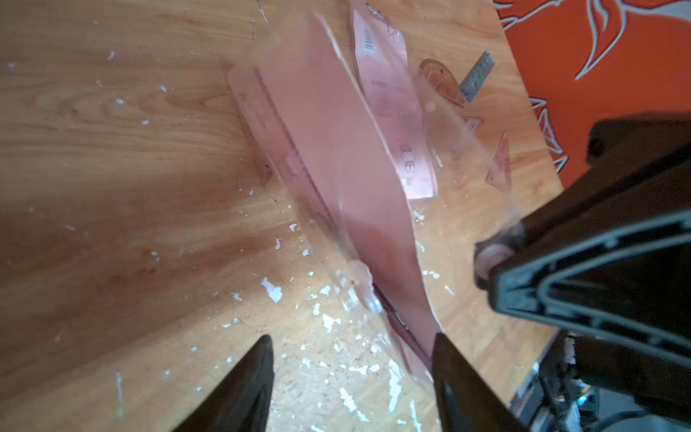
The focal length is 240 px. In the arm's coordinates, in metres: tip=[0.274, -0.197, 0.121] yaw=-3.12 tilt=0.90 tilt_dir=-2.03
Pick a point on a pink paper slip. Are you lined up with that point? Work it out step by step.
Pink paper slip: pixel (389, 94)
Spot straight below the gripper: (277, 319)
Error right in the image ≈ 0.110 m
Error up in the image ≈ 0.230 m
Image right, in the arm's axes = (cos(yaw), sin(yaw)) = (cos(-3.12), sin(-3.12)) = (-1.000, -0.022)
Image up, in the arm's axes = (-sin(yaw), cos(yaw)) = (0.022, -1.000)
Move = error right * image right + error up * image up = 0.110 * (-1.000, -0.022) + 0.230 * (0.022, -1.000) = (-0.105, -0.232) m
Target = tip + move = (0.274, -0.197) + (-0.105, -0.232) = (0.169, -0.429) m
Distance to move = sqrt((-0.105)^2 + (-0.232)^2) = 0.255 m
Lined up (within 0.02 m)? 0.255 >= 0.02, so no
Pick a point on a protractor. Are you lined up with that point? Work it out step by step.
Protractor: pixel (441, 80)
Spot straight below the gripper: (277, 319)
Error right in the image ≈ 0.218 m
Error up in the image ≈ 0.303 m
Image right, in the arm's axes = (cos(yaw), sin(yaw)) = (cos(-3.12), sin(-3.12)) = (-1.000, -0.022)
Image up, in the arm's axes = (-sin(yaw), cos(yaw)) = (0.022, -1.000)
Move = error right * image right + error up * image up = 0.218 * (-1.000, -0.022) + 0.303 * (0.022, -1.000) = (-0.211, -0.308) m
Target = tip + move = (0.274, -0.197) + (-0.211, -0.308) = (0.063, -0.505) m
Distance to move = sqrt((-0.211)^2 + (-0.308)^2) = 0.373 m
Lined up (within 0.02 m)? 0.373 >= 0.02, so no
